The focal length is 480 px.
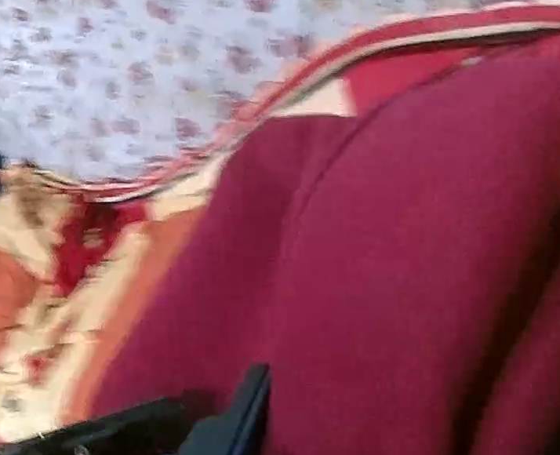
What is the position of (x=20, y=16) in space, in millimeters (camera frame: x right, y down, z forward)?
(-406, -314, 603)

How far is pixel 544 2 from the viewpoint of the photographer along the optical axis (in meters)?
0.237

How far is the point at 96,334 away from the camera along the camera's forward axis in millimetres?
414

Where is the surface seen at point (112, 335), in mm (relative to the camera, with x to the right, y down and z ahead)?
(-147, 89, 390)

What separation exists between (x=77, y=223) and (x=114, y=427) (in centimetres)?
51.9

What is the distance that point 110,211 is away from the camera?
606 millimetres

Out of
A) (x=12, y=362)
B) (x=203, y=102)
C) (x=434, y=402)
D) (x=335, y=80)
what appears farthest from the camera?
(x=12, y=362)

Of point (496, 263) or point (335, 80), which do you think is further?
point (335, 80)

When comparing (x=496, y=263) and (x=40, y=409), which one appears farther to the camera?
(x=40, y=409)

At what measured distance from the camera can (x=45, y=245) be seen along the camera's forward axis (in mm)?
628

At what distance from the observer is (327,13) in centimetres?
35.4

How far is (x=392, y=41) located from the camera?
31.7 cm

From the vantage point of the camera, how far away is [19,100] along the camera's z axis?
0.717 metres

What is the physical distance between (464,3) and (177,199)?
1.096 ft

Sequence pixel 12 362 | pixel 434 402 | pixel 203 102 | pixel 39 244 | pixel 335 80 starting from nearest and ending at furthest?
1. pixel 434 402
2. pixel 335 80
3. pixel 203 102
4. pixel 12 362
5. pixel 39 244

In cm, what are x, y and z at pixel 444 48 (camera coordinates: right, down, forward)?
(10.9, -12.6, 30.3)

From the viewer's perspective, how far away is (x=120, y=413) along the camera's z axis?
14.8cm

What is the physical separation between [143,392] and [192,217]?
29.1 centimetres

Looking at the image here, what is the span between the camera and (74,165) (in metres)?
0.664

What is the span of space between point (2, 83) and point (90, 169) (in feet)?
1.017

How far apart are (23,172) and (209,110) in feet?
1.494

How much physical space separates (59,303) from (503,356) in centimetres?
61.0
